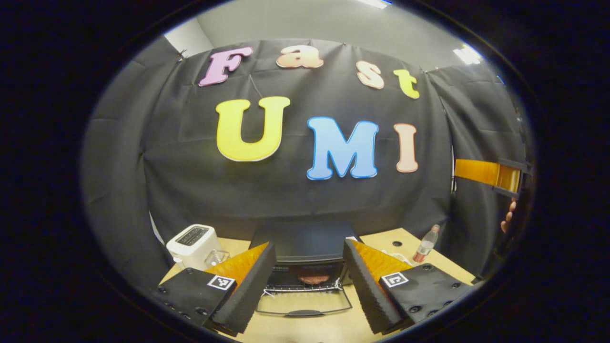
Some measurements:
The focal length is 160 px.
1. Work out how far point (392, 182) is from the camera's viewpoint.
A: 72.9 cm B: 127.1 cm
A: 72.9 cm
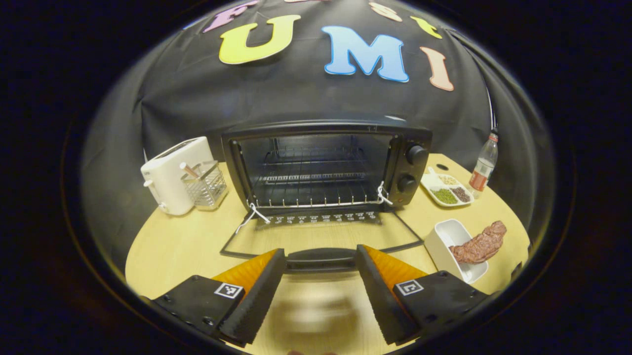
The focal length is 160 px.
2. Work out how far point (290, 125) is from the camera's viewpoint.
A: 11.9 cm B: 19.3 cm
B: 19.3 cm
